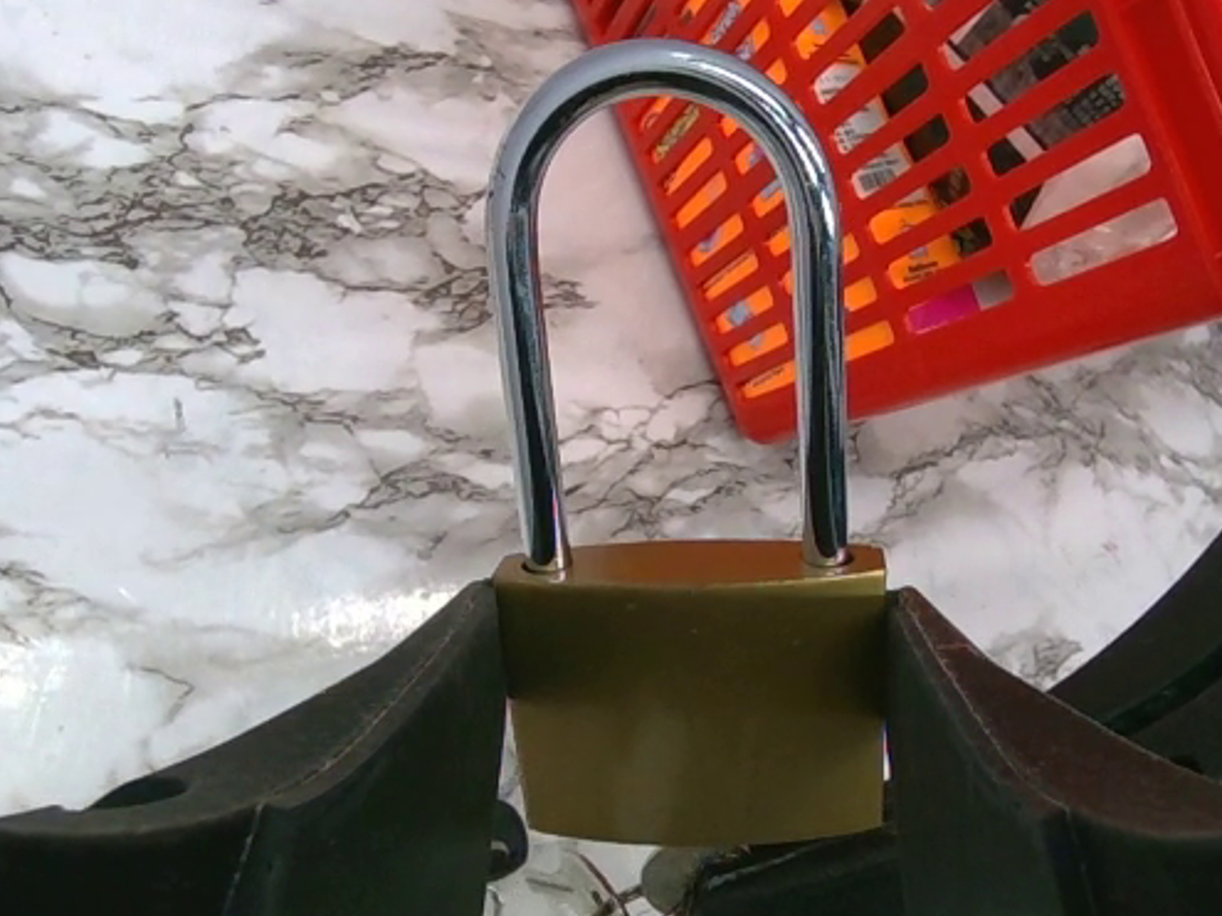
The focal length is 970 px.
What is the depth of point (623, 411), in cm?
37.3
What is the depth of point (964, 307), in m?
0.321
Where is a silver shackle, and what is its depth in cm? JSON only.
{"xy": [613, 72], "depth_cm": 12.3}
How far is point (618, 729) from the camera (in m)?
0.142
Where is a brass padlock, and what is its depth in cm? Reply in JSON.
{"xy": [694, 677], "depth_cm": 13.8}
